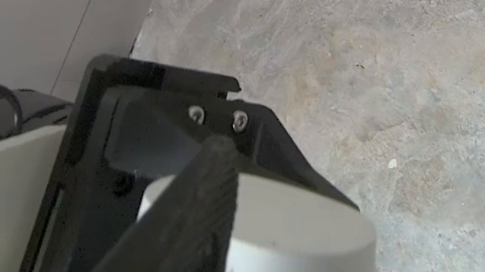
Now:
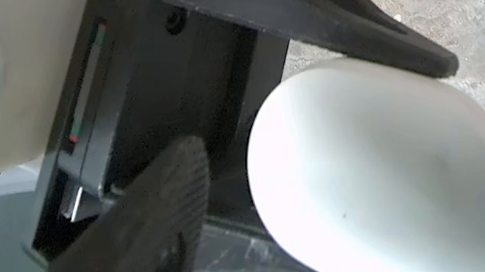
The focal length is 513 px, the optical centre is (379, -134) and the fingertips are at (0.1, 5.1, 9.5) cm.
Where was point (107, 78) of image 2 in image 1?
[60, 241]
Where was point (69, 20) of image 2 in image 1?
[34, 186]
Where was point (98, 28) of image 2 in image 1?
[58, 193]
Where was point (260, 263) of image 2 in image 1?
out of view
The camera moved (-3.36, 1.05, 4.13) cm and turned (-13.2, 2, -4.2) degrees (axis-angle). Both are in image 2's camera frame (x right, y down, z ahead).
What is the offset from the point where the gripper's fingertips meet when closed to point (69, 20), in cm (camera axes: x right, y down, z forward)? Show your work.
Same point in image 1: (34, 186)
Lens distortion: small, but non-square pixels can throw off triangulation
Depth by eye ≈ 14.3 cm
Right of the camera ≈ -8.6 cm
Down from the camera ≈ 4.0 cm
Offset = (right, down, depth) - fingertips = (-8.6, 4.0, 14.3) - (0.1, 5.1, 9.5) = (-8.7, -1.1, 4.8) cm
Would closing now pinch that exact spot? no
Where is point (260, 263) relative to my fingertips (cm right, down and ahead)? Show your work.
Same point in image 1: out of view, so can't triangulate
Depth by eye ≈ 13.9 cm
Right of the camera ≈ -3.2 cm
Down from the camera ≈ 10.0 cm
Offset = (right, down, depth) - fingertips = (-3.2, 10.0, 13.9) - (0.1, 5.1, 9.5) = (-3.3, 4.9, 4.4) cm
Would closing now pinch that exact spot? no
